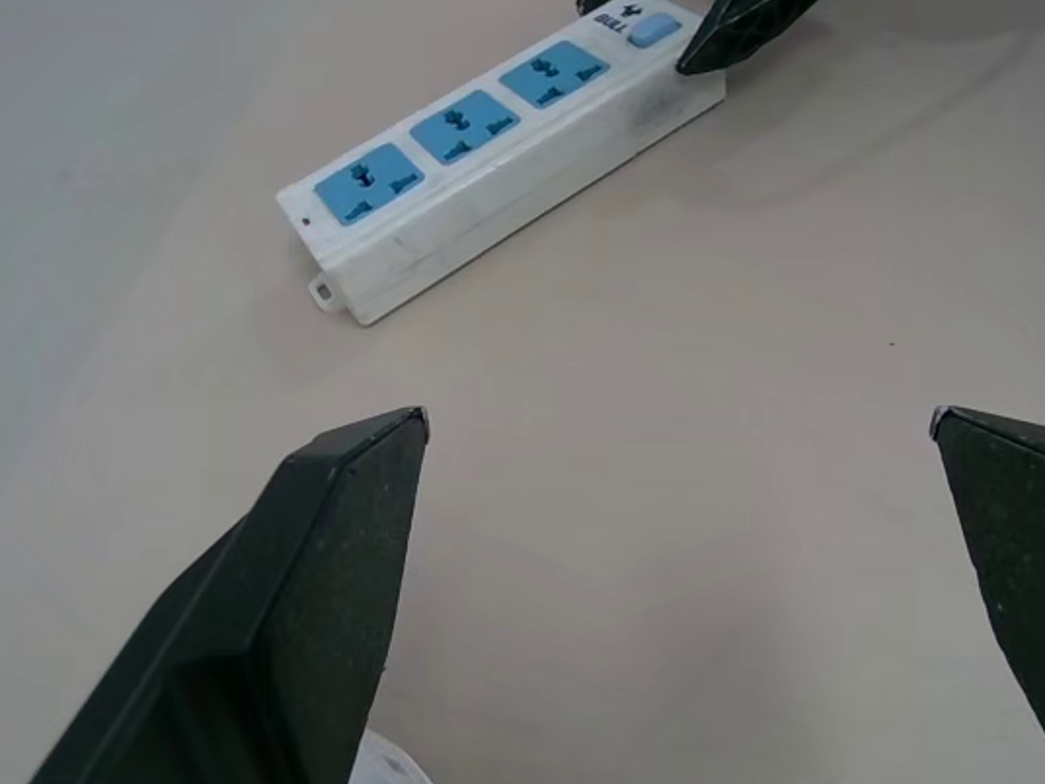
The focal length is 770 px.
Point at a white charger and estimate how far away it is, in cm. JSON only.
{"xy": [461, 174], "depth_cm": 26.3}
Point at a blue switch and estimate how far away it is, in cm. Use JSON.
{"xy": [659, 24], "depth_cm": 28.8}
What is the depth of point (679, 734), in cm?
16.9
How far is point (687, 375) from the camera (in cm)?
23.1
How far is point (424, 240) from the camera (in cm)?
26.5
